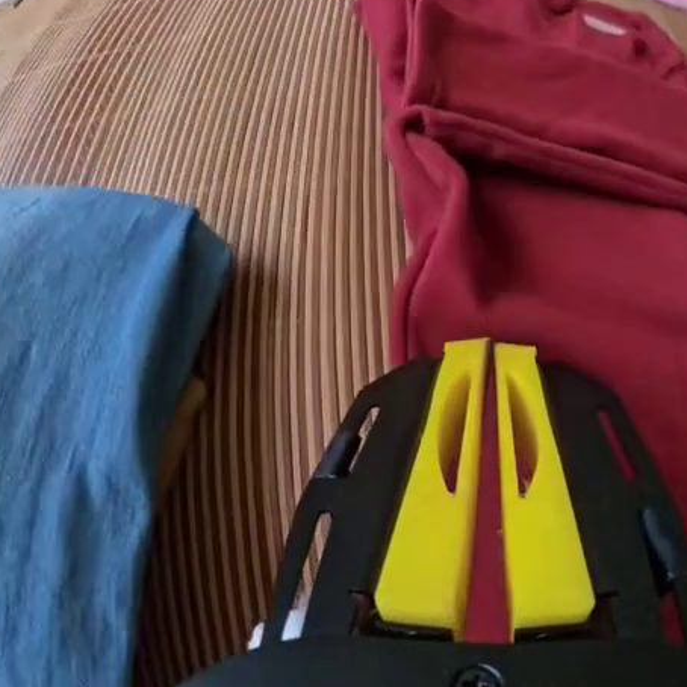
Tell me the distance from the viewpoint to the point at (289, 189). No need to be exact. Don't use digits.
Two hundred sixty-nine millimetres.
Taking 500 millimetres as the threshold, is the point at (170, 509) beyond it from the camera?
Nope.
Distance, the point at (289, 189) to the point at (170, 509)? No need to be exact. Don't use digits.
One hundred ninety-six millimetres.
